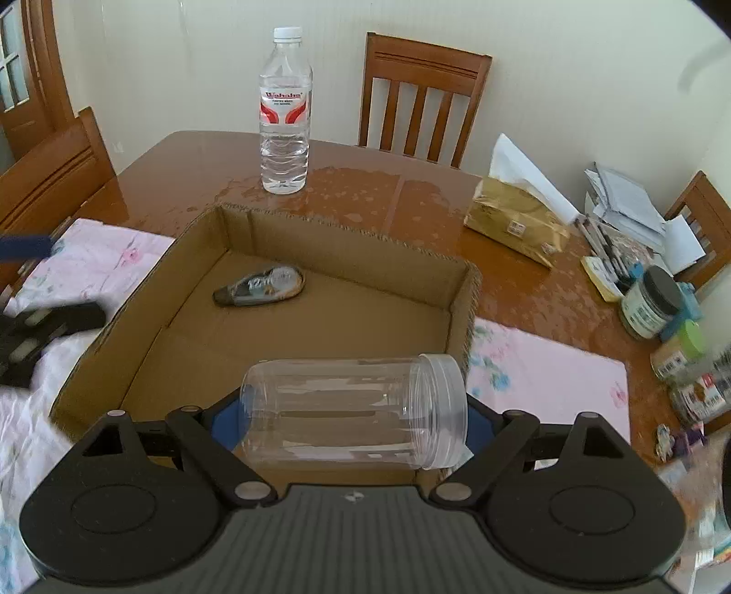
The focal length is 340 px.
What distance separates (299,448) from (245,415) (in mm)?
23

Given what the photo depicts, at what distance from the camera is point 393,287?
317 millimetres

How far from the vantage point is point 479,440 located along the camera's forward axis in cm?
10.3

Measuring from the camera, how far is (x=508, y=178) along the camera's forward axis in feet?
1.19

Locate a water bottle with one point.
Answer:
(283, 114)

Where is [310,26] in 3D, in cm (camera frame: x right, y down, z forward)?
(-14.2, -94.2, 81.6)

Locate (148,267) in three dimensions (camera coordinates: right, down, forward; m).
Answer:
(-0.232, -0.052, 0.331)

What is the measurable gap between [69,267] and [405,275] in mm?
418

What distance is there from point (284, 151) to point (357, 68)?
824 mm

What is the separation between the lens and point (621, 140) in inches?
31.43

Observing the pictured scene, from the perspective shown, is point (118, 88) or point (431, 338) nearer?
point (431, 338)

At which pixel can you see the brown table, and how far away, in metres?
[183, 182], 0.441 metres

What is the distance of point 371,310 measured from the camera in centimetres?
31.2

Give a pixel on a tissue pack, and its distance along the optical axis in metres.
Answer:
(517, 224), 0.369 metres

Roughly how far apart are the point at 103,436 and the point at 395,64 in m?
1.12

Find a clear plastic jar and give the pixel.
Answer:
(353, 411)

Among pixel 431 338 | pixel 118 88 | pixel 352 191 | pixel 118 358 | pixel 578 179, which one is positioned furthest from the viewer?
pixel 118 88

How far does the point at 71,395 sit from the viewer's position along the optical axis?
0.568 feet

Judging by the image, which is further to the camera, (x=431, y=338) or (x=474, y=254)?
(x=474, y=254)

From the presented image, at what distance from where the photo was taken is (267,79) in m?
0.30

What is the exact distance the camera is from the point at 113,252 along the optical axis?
34.1cm
